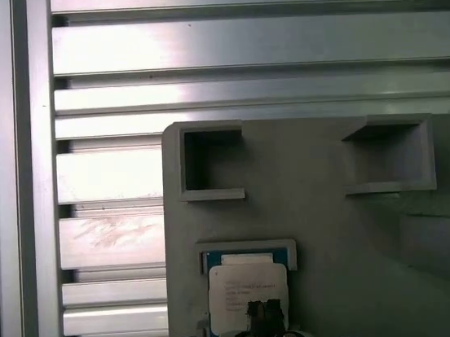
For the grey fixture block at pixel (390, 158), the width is 49 mm.
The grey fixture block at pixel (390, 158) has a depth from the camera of 190 mm.
